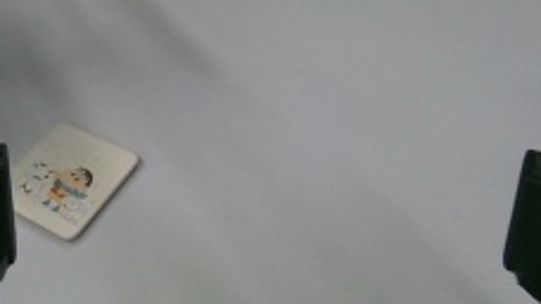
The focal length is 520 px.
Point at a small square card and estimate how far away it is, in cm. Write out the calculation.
Pixel: (74, 167)
Edges: (30, 220), (98, 138)
Size in pixels = sqrt((98 - 30)^2 + (220 - 138)^2) = 107 px
Real size: about 5.7 cm
Depth = focal length * real size / size in pixels = 520 * 5.7 / 107 = 27.7 cm
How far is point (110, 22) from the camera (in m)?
0.37
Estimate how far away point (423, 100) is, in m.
0.29
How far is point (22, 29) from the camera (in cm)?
37.0
